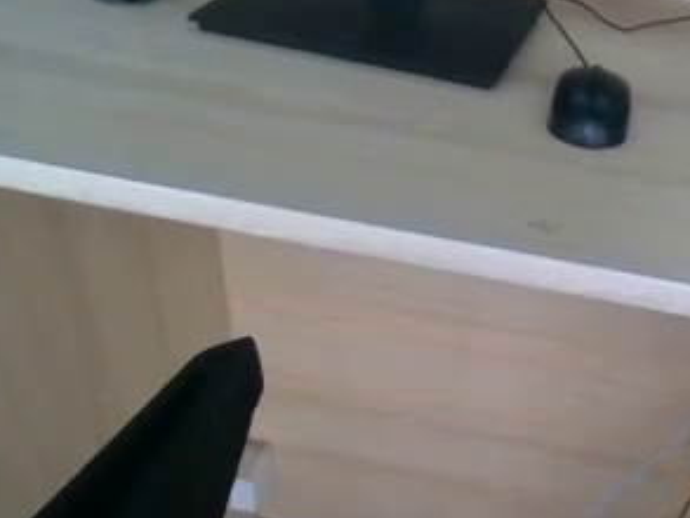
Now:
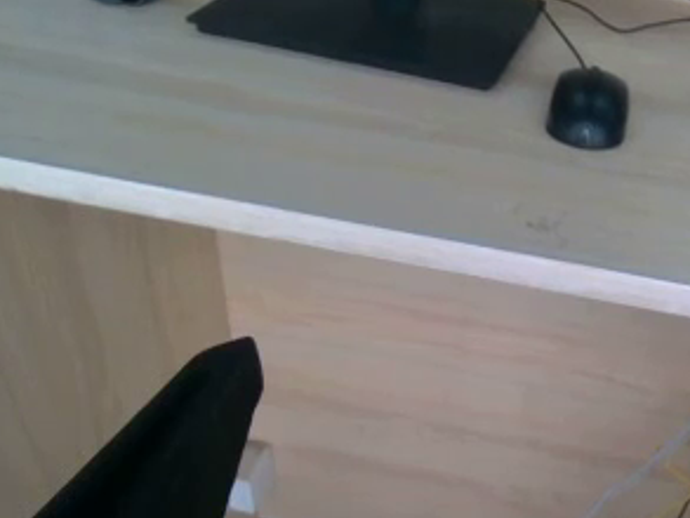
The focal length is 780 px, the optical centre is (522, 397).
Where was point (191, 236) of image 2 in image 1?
[193, 235]
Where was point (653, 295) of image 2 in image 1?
[656, 295]
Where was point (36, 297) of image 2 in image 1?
[37, 296]
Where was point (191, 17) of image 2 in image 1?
[193, 16]
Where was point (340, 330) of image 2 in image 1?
[341, 329]
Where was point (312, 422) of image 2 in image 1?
[313, 421]
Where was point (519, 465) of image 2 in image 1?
[520, 464]
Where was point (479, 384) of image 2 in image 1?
[480, 384]
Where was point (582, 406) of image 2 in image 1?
[584, 405]
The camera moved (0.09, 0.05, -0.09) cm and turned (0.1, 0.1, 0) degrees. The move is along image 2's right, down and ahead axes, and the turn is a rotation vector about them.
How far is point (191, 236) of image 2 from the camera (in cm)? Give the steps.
Same point in image 1: (193, 235)
Lens distortion: small
Without the rotation = (193, 235) rotated by (-0.1, -0.1, 0) degrees = (192, 236)
Disparity in x = 192 − 191 = 1 px, too small to triangulate
Depth by eye ≈ 85.3 cm
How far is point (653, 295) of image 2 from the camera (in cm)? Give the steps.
Same point in image 1: (656, 295)
Lens distortion: small
Without the rotation = (656, 295) rotated by (-0.1, -0.1, 0) degrees = (655, 296)
Disparity in x = 655 − 653 = 2 px, too small to triangulate
Depth by eye ≈ 37.6 cm
